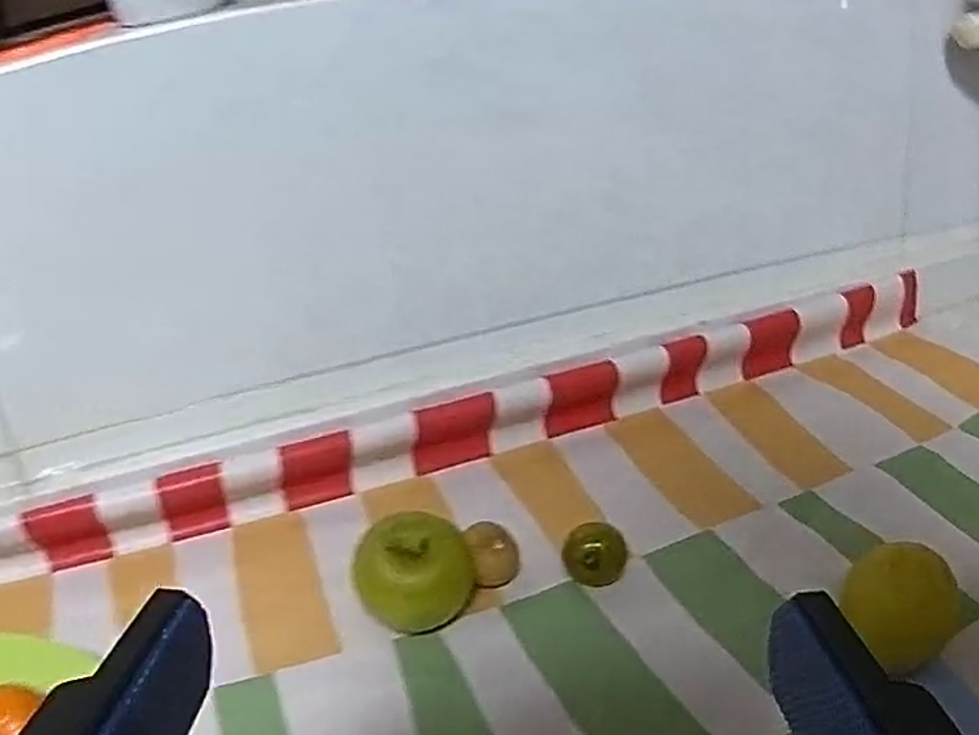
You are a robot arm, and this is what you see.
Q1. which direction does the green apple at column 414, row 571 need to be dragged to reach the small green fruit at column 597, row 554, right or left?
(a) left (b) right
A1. b

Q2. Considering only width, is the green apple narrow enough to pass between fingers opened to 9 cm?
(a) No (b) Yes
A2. b

